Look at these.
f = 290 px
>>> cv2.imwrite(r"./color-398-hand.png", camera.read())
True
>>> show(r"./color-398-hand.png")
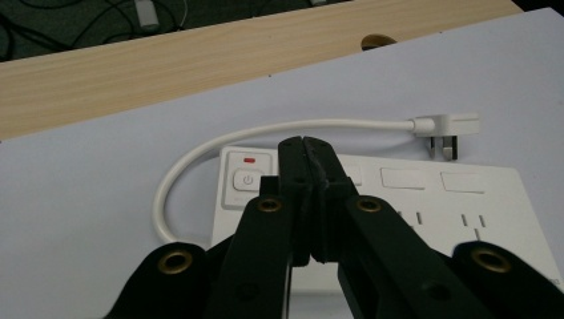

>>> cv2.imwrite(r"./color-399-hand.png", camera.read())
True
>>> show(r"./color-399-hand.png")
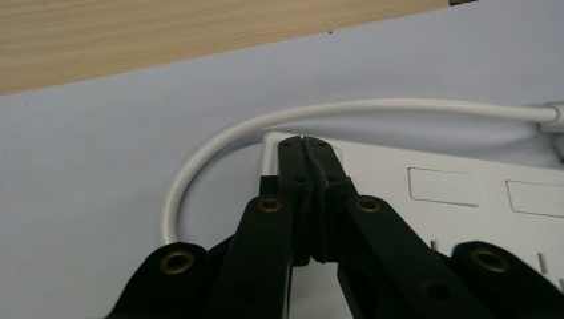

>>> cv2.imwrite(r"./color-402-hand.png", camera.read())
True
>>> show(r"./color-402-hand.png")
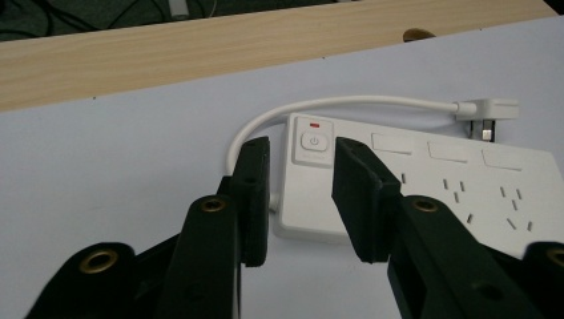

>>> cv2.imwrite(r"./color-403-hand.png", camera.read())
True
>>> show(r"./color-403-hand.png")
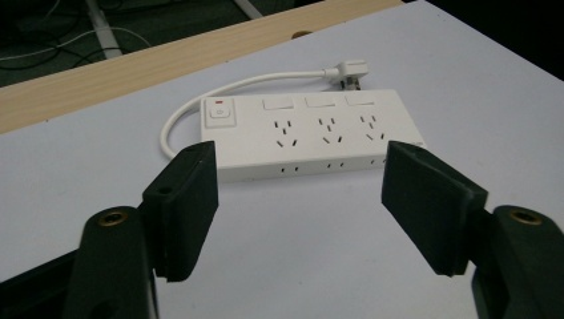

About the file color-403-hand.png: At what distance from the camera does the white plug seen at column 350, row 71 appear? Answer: roughly 0.321m
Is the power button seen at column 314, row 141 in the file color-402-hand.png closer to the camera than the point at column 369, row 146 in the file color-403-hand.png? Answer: yes
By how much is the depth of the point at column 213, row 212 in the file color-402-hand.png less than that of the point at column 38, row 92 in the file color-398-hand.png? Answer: 0.169m
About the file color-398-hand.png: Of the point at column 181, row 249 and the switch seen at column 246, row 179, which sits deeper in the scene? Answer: the switch seen at column 246, row 179
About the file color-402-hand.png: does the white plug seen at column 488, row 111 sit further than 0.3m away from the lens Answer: no
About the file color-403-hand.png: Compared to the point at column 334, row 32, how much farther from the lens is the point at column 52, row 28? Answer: roughly 1.074m
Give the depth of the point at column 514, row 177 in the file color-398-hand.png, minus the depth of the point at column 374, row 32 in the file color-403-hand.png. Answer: -0.227m
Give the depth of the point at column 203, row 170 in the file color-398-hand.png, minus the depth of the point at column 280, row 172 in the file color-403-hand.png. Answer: -0.059m
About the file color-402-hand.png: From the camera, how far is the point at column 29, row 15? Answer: roughly 1.149m
